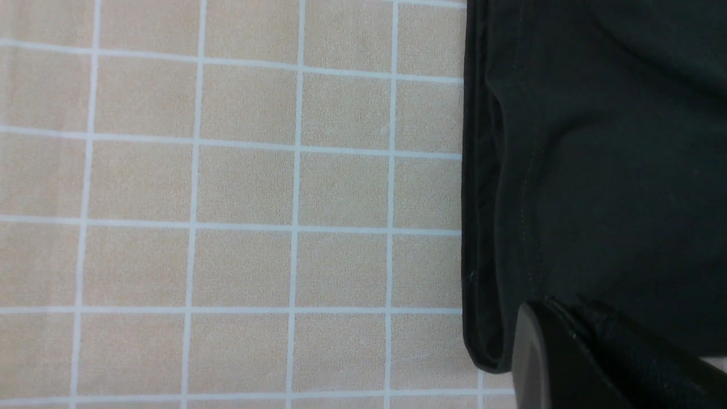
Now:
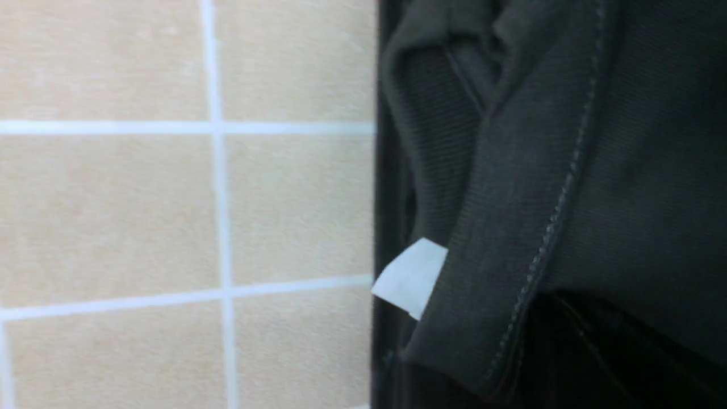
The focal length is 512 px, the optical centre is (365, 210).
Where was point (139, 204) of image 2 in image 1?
[357, 184]
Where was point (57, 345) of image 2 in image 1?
[317, 246]
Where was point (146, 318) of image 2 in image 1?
[355, 239]
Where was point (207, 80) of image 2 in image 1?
[388, 133]
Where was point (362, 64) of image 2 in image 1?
[453, 127]
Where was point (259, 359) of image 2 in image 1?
[405, 269]
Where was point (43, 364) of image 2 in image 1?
[311, 255]
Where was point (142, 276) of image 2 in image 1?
[356, 218]
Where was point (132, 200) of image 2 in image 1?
[355, 182]
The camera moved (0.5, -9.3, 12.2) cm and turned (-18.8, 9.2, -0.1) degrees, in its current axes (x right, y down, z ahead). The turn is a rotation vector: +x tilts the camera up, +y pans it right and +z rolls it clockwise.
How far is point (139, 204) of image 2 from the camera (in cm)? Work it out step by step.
Match in image 1: (357, 184)
Lens distortion: small
Without the rotation = (357, 184) rotated by (18.8, -9.2, 0.1) degrees = (269, 4)
Shift in y = 4 - 204 = -200 px
Pixels from centre = 4 - 210 = -206 px
Depth = (focal length × move down - pixels from centre × move ahead) / shift = (512 × (-9.3) - (-206) × 12.2) / (-200) = (-4761.6 - (-2513.2)) / (-200) = -2248.4 / (-200) = 11.2 cm
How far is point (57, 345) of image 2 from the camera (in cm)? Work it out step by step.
Match in image 1: (317, 246)
Lens distortion: small
Without the rotation = (317, 246) rotated by (18.8, -9.2, 0.1) degrees = (228, 73)
Shift in y = 73 - 345 = -272 px
Pixels from centre = 73 - 210 = -137 px
Depth = (focal length × move down - pixels from centre × move ahead) / shift = (512 × (-9.3) - (-137) × 12.2) / (-272) = (-4761.6 - (-1671.4)) / (-272) = -3090.2 / (-272) = 11.4 cm
